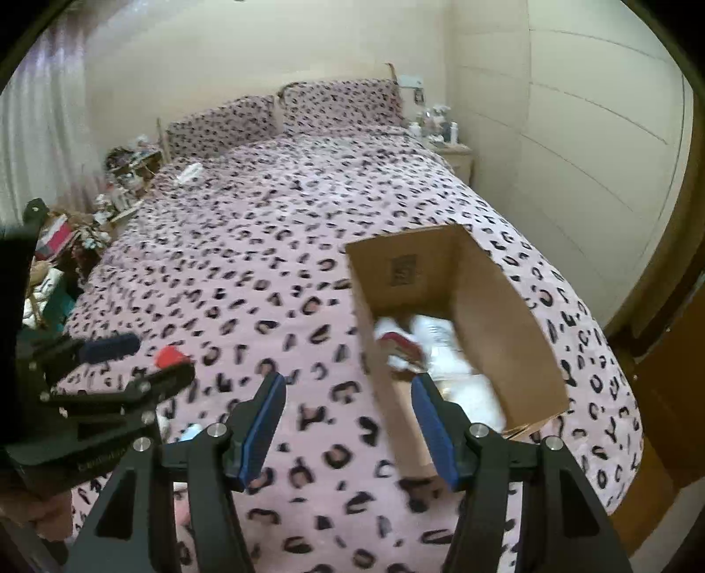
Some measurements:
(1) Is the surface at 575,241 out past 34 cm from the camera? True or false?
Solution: True.
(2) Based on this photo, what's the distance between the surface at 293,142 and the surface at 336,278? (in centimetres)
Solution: 112.4
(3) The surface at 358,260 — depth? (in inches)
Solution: 11.6
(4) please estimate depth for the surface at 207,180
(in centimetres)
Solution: 102.4
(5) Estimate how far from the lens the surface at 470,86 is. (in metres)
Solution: 1.142
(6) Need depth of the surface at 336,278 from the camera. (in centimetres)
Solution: 48.7
